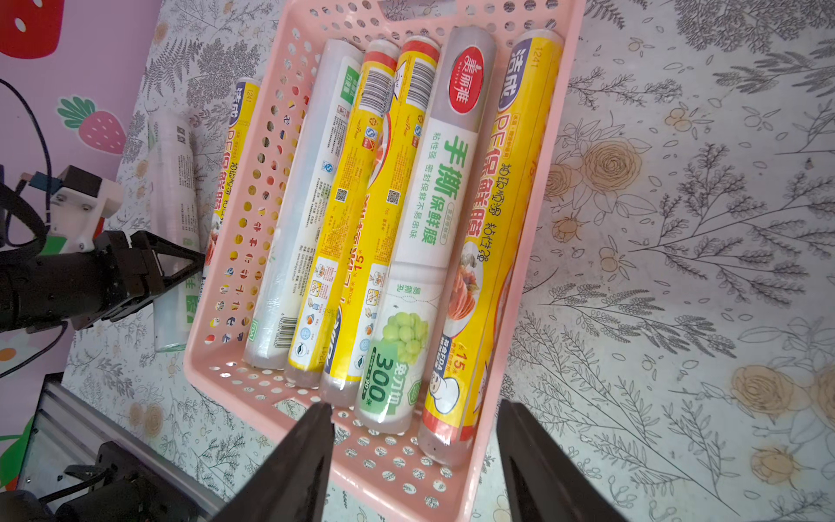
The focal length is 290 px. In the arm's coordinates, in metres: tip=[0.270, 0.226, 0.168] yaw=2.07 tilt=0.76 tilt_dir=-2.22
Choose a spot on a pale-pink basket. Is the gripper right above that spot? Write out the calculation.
Pale-pink basket: at (271, 148)
Where the gripper would land: (476, 371)
Offset right in the picture ≈ -0.188 m
Offset up in the picture ≈ 0.186 m
Picture right, in the arm's axes = (cos(yaw), sin(yaw)) = (cos(2.07), sin(2.07)) = (-0.479, 0.878)
Picture up, in the arm's axes = (-sin(yaw), cos(yaw)) = (-0.878, -0.479)
Move = offset right × picture right + offset up × picture up = -0.188 × (-0.479, 0.878) + 0.186 × (-0.878, -0.479) = (-0.073, -0.254) m
New position = tip + move = (0.270, 0.226) + (-0.073, -0.254) = (0.197, -0.028) m
Distance to move = √((-0.073)² + (-0.254)²) = 0.264 m
Lined up (within 0.02 m)? 0.264 ≥ 0.02, so no
